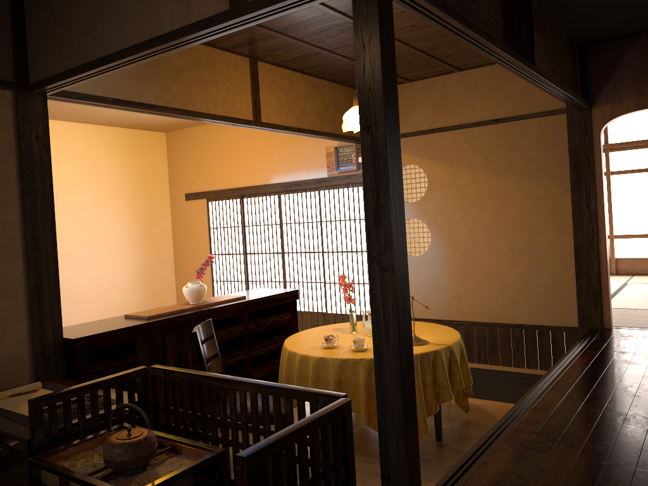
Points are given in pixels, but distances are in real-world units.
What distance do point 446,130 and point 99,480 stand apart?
4.86 meters

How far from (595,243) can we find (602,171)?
2.16 feet

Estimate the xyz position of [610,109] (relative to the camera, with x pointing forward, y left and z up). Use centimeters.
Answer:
(501, -256, 105)

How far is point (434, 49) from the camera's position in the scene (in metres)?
5.01

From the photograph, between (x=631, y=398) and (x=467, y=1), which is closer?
(x=467, y=1)

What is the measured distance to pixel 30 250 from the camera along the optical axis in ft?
10.7

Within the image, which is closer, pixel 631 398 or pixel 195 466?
pixel 195 466

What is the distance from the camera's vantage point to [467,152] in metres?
5.79

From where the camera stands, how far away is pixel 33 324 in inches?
128

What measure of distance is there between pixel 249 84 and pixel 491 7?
90.5 inches

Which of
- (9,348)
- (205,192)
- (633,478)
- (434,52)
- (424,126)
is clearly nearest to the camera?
(633,478)

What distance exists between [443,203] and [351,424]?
167 inches

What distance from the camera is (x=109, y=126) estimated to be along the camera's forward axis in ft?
25.4

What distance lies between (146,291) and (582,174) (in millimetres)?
5931

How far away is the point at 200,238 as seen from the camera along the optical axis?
818 centimetres

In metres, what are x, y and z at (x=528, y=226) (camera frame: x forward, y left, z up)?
(5.47, -2.00, 0.01)

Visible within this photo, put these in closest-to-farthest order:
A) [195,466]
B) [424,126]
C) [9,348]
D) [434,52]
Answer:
1. [195,466]
2. [9,348]
3. [434,52]
4. [424,126]

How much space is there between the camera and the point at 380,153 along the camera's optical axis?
1956 mm

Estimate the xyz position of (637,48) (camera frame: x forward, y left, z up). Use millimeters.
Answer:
(4872, -2724, 1549)

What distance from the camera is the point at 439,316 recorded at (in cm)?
606

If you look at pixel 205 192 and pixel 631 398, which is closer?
pixel 631 398

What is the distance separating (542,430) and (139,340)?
8.26ft

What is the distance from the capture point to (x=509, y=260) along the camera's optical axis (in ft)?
18.4
